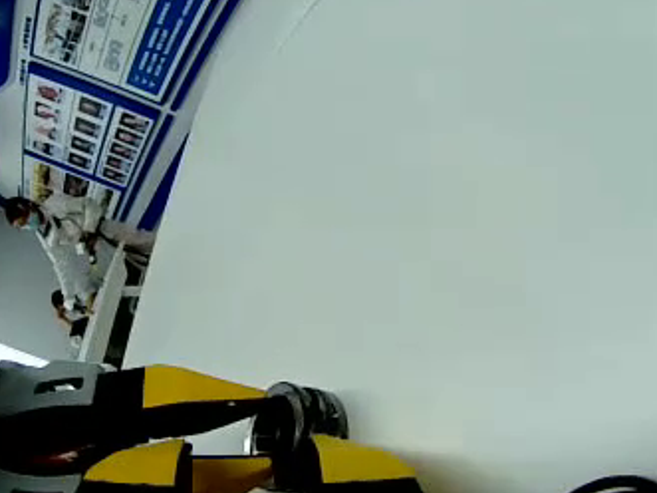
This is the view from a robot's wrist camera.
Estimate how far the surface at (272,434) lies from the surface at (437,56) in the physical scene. roughly 17.0 cm
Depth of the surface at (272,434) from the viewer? roughly 13.9 cm
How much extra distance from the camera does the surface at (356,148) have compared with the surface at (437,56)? roughly 3.7 cm
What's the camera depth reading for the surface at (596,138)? roughly 9.5 cm
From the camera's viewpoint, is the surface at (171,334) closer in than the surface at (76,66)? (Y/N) Y
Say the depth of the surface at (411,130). roughly 17.3 cm
